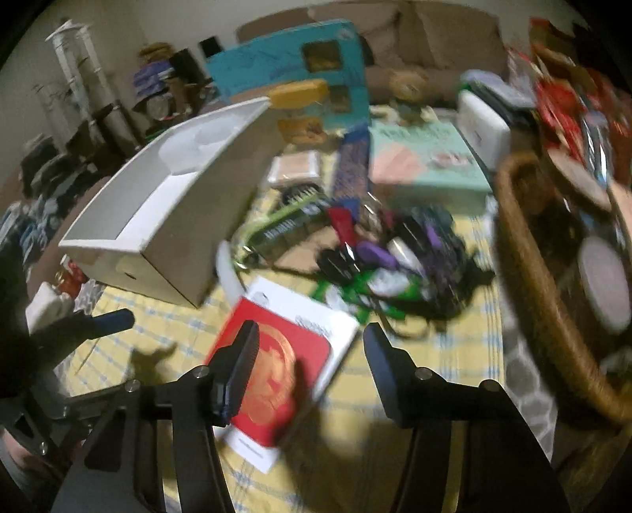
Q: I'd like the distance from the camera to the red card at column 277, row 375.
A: approximately 16.3 cm
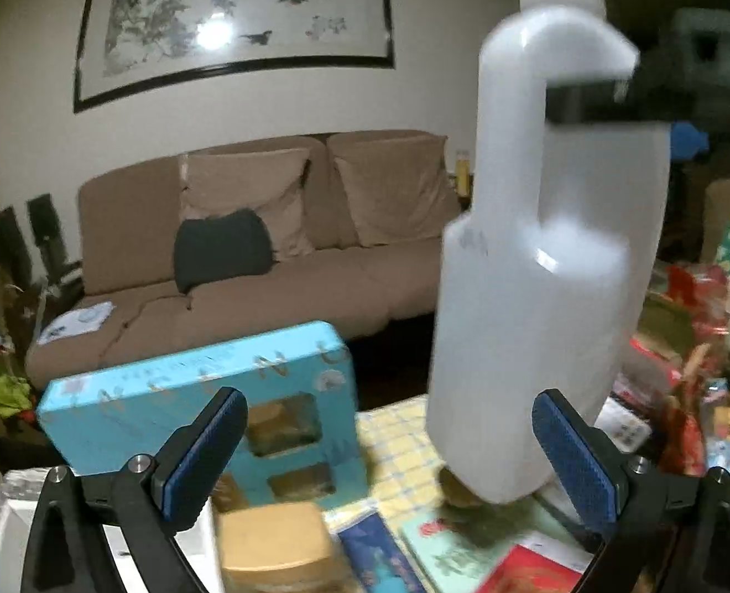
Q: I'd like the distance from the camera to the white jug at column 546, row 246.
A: approximately 10.4 cm
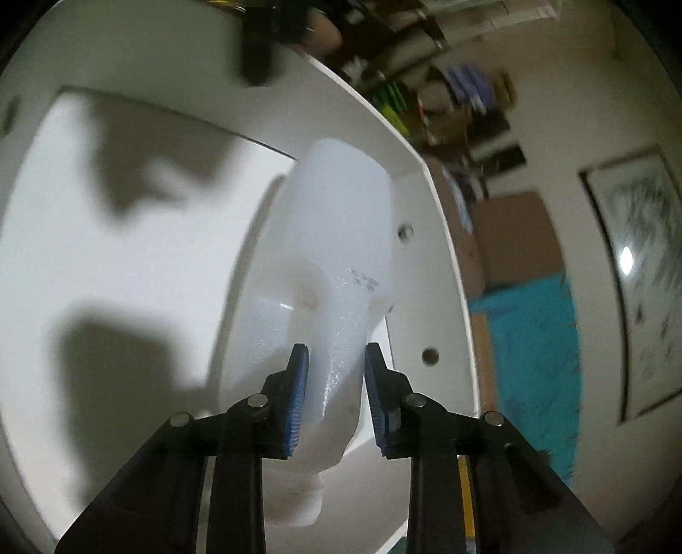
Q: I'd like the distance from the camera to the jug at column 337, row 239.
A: approximately 13.3 cm
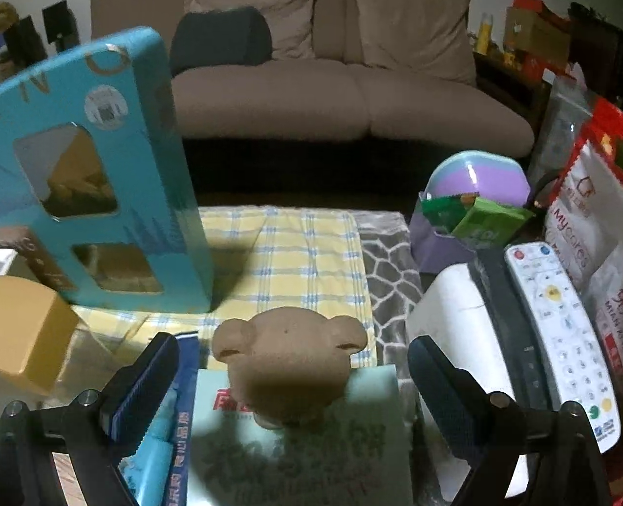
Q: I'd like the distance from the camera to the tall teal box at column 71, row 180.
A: approximately 13.3 cm
